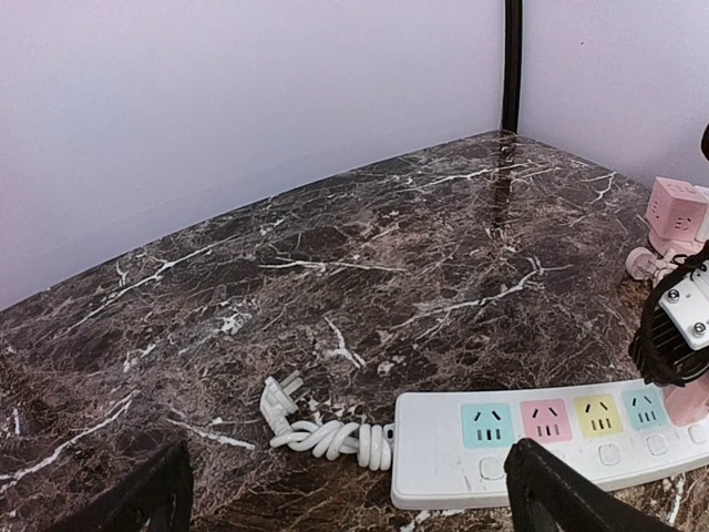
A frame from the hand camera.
Give the lateral move that would center the gripper on the white power strip at <612, 429>.
Approximately 178 millimeters to the right.
With 40 millimeters more along my pointing direction, would I still be short of the white power strip at <612, 429>?
Yes
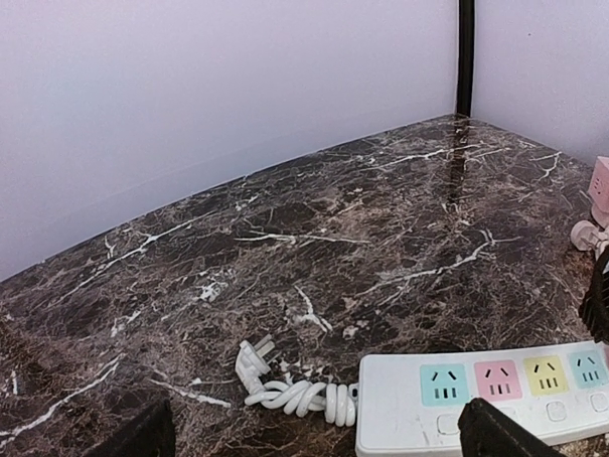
Give the lateral move that would center the gripper on the plug at <252, 366>.
Approximately 52 millimeters to the left.
With 40 millimeters more along my pointing direction, would I still be short of the white power strip at <560, 392>?
Yes
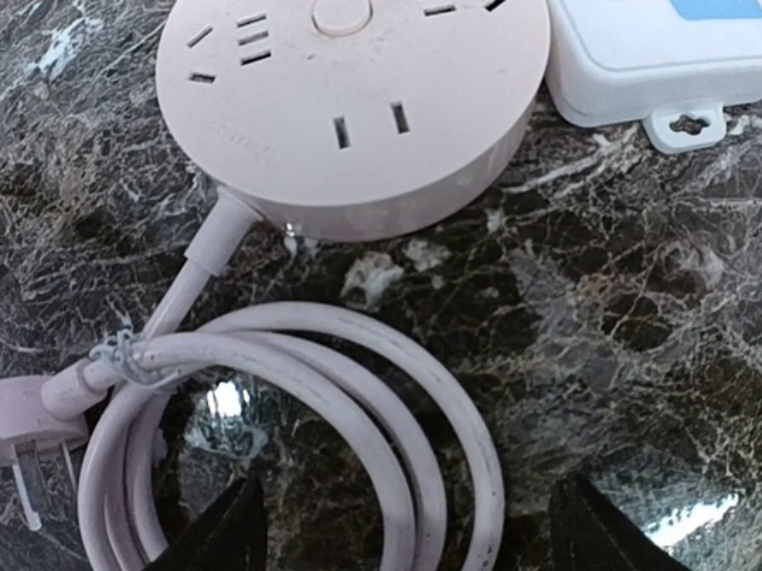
Give the lateral move that would center the gripper on the plug at <10, 430>.
Approximately 97 millimeters to the left.
With 70 millimeters more along my pointing direction, would I still be short of the power strip at <672, 31>?
No
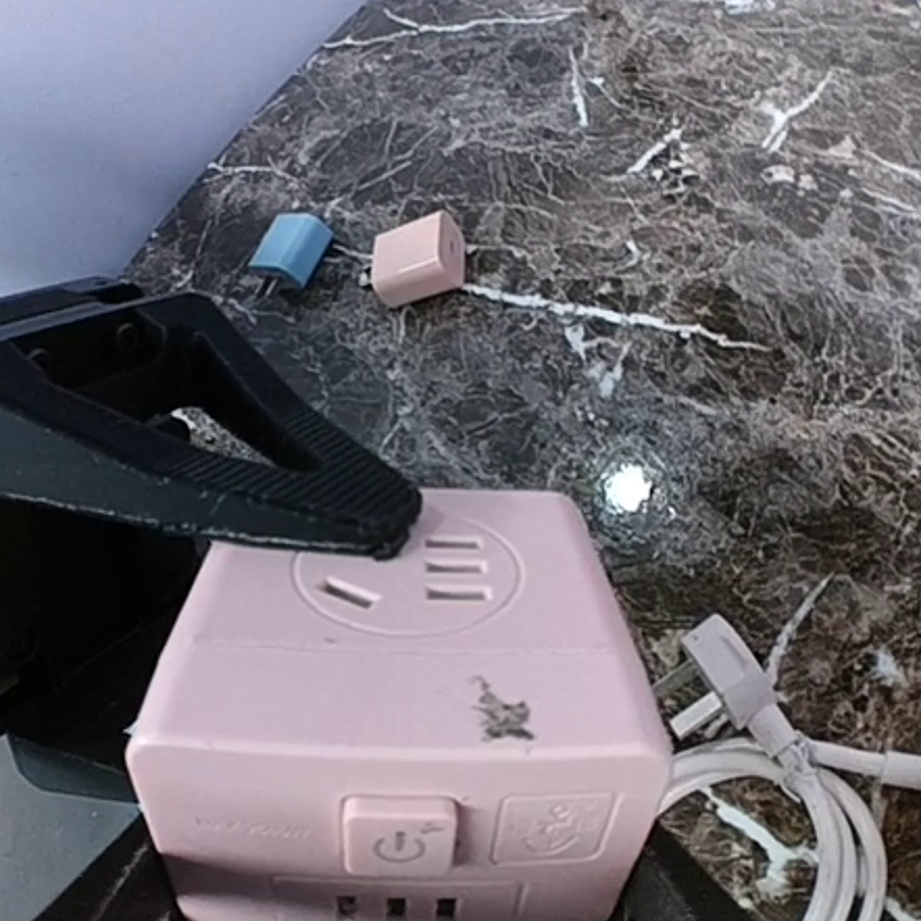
Give the lateral move that would center the gripper on the small pink block at <419, 255>.
Approximately 10 millimeters to the right.
With 130 millimeters more along my pointing direction, would I still be short of the small pink block at <419, 255>?
Yes
